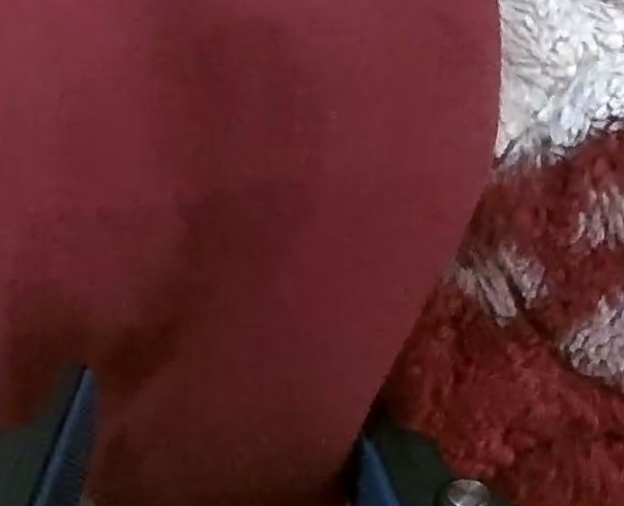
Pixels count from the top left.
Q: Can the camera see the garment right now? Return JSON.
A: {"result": true}
